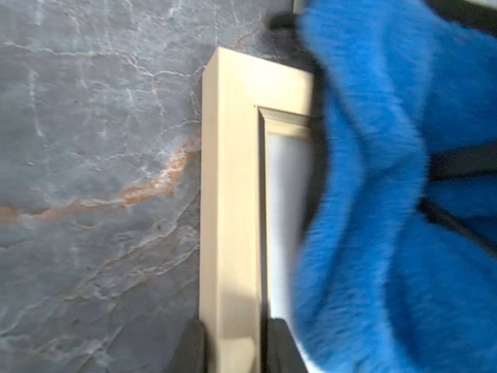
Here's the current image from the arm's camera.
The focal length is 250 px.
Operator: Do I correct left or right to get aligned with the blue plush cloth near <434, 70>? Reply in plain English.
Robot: Horizontally, the blue plush cloth near <434, 70> is offset from the gripper to the right.
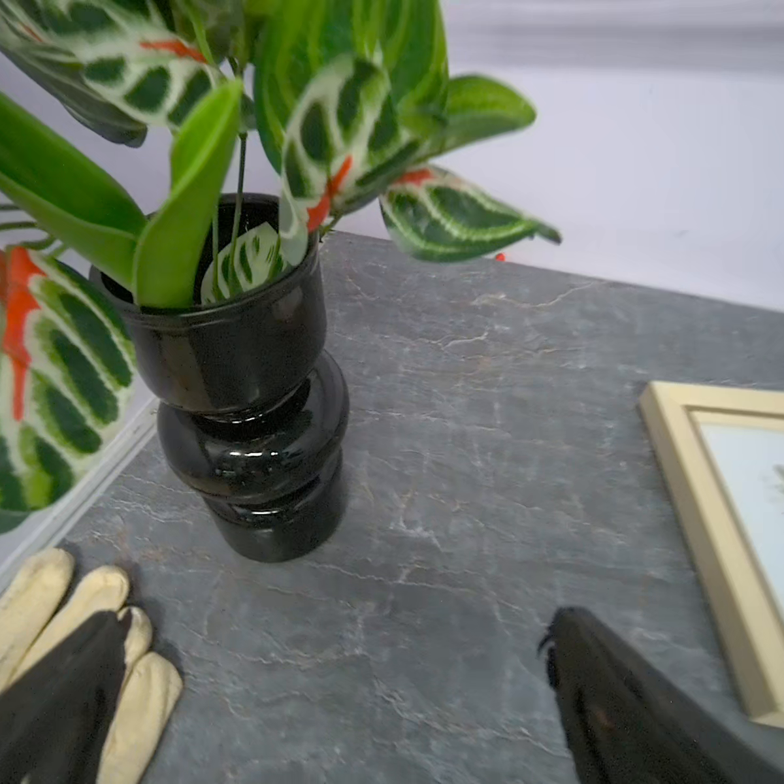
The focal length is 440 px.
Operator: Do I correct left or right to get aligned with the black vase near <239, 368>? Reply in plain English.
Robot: Horizontally, the black vase near <239, 368> is offset from the gripper to the left.
